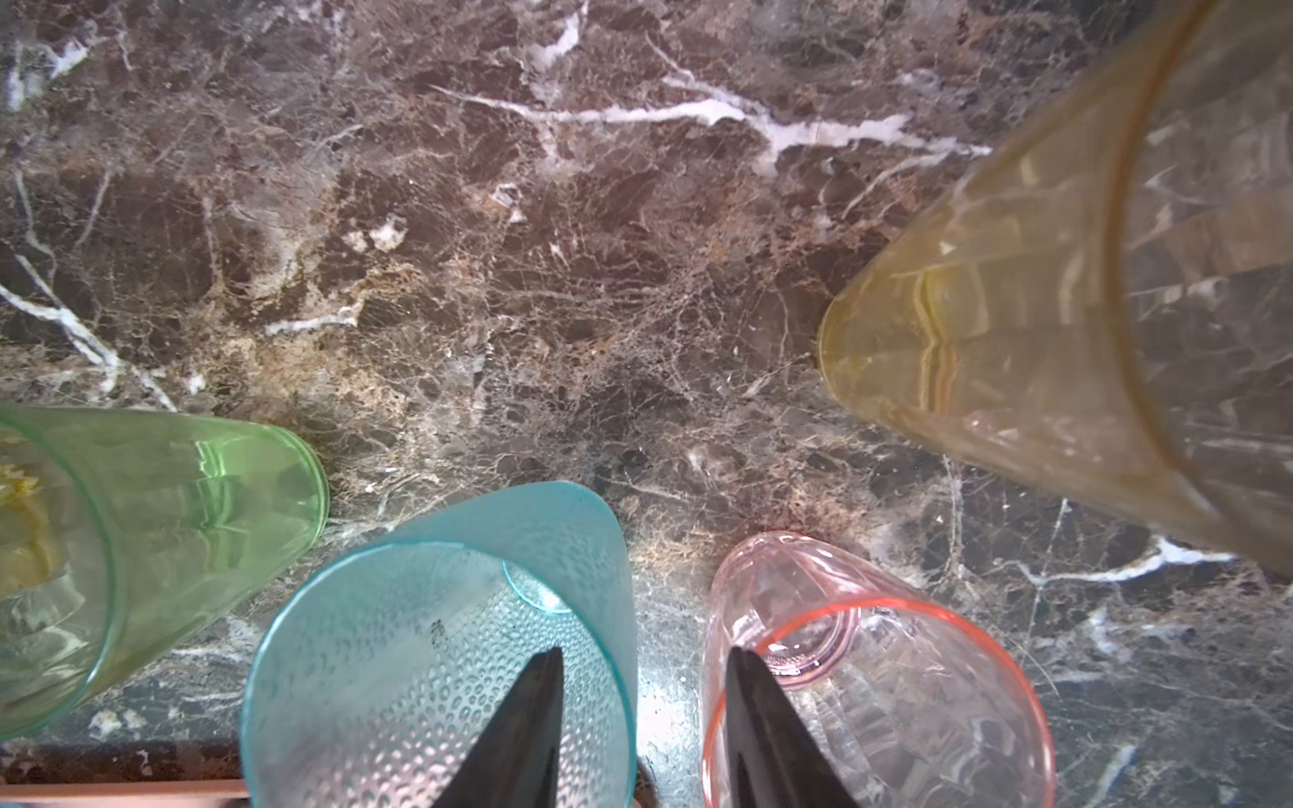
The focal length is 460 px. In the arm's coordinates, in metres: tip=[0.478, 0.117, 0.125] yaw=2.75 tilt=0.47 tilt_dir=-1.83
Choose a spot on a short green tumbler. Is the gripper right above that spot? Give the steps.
Short green tumbler: pixel (159, 512)
Where the gripper would land: (635, 678)
Error right in the picture ≈ -0.138 m
Error up in the picture ≈ 0.026 m
Picture right, in the arm's axes = (cos(yaw), sin(yaw)) = (cos(2.75), sin(2.75)) = (-0.924, 0.382)
Picture up, in the arm's axes = (-sin(yaw), cos(yaw)) = (-0.382, -0.924)
Move = error right * picture right + error up * picture up = -0.138 * (-0.924, 0.382) + 0.026 * (-0.382, -0.924) = (0.118, -0.077) m
Target = tip + move = (0.478, 0.117) + (0.118, -0.077) = (0.596, 0.040) m
Length of the move = sqrt(0.118^2 + (-0.077)^2) = 0.141 m
Lined up (within 0.02 m)? 0.141 >= 0.02, so no
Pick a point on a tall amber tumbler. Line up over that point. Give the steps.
Tall amber tumbler: pixel (1061, 332)
Where the gripper would land: (635, 678)
Error right in the picture ≈ 0.060 m
Error up in the picture ≈ 0.062 m
Picture right, in the arm's axes = (cos(yaw), sin(yaw)) = (cos(2.75), sin(2.75)) = (-0.924, 0.382)
Picture up, in the arm's axes = (-sin(yaw), cos(yaw)) = (-0.382, -0.924)
Move = error right * picture right + error up * picture up = 0.060 * (-0.924, 0.382) + 0.062 * (-0.382, -0.924) = (-0.079, -0.034) m
Target = tip + move = (0.478, 0.117) + (-0.079, -0.034) = (0.399, 0.083) m
Length of the move = sqrt((-0.079)^2 + (-0.034)^2) = 0.086 m
Lined up before the move (within 0.02 m)? 0.086 >= 0.02, so no
